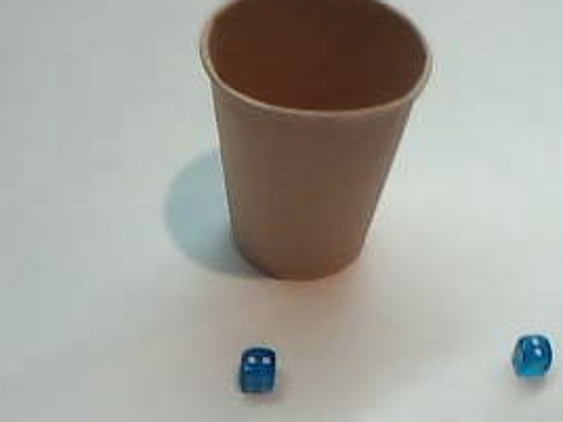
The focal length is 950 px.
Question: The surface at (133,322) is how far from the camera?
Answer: That's 35 centimetres.

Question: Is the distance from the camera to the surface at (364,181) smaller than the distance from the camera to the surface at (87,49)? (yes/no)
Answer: yes

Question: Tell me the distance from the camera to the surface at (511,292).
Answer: I'd say 37 centimetres.

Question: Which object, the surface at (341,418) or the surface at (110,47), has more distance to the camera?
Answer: The surface at (110,47) is farther.

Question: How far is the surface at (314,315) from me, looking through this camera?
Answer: About 36 centimetres.

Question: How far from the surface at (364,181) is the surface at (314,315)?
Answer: roughly 6 centimetres

